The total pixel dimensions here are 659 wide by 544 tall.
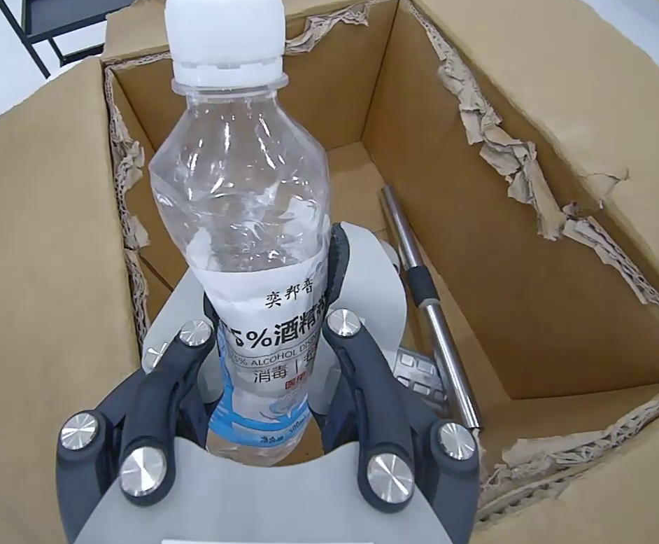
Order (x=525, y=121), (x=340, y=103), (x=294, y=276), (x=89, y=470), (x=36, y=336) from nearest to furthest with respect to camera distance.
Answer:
1. (x=89, y=470)
2. (x=294, y=276)
3. (x=36, y=336)
4. (x=525, y=121)
5. (x=340, y=103)

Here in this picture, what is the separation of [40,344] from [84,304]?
28mm

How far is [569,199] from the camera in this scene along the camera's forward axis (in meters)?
0.197

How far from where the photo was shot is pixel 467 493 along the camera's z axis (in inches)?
3.19

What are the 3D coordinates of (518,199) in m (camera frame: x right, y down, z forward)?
(0.116, -0.045, 0.219)

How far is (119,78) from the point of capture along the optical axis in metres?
0.216

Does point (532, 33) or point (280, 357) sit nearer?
point (280, 357)

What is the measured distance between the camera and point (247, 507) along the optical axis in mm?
70

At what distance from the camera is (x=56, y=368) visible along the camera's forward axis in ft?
0.471

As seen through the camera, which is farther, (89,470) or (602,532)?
(602,532)

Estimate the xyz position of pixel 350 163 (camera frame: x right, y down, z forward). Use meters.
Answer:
(0.022, -0.127, 0.396)

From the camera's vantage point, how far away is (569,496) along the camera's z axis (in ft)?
0.470

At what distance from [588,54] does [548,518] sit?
0.265 meters

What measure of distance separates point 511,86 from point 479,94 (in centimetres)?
2.1

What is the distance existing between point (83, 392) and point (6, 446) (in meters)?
0.044

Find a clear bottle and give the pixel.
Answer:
(238, 179)

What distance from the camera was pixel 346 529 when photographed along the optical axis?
71 millimetres

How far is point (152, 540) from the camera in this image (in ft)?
0.208
